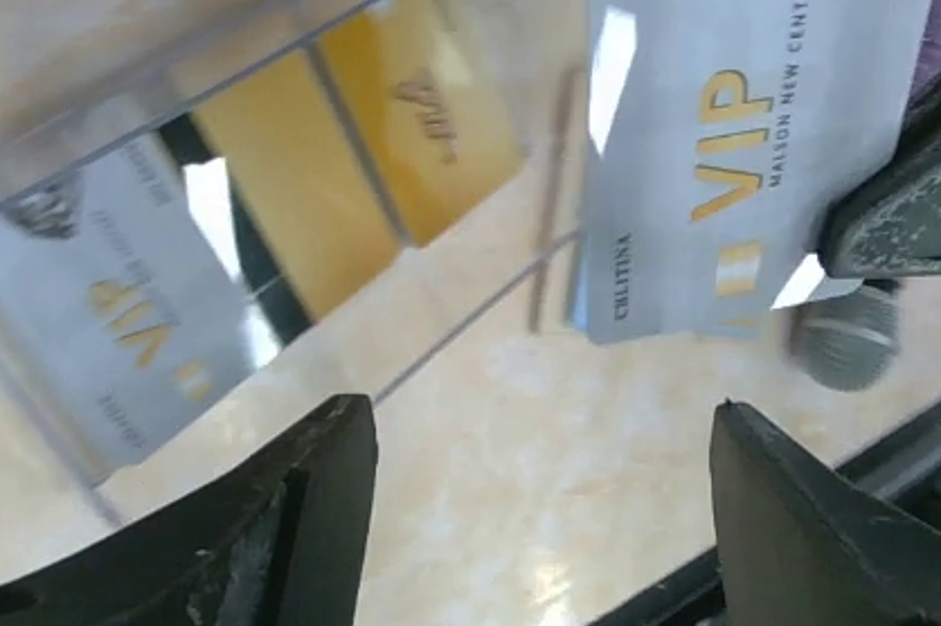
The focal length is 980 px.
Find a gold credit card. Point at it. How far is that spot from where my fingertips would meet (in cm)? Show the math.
Where the fingertips would meet: pixel (536, 428), depth ≈ 14.9 cm
Gold credit card: pixel (404, 64), depth ≈ 30.9 cm
Forward = object depth - fingertip depth = 30.9 - 14.9 = 16.0 cm
Right of the fingertips ≈ -4.2 cm
Down from the fingertips ≈ -9.5 cm
Distance = sqrt(forward^2 + right^2 + down^2) = sqrt(16.0^2 + (-4.2)^2 + (-9.5)^2) = 19.1 cm
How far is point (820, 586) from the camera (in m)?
0.089
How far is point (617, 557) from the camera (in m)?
0.440
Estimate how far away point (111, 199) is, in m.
0.257
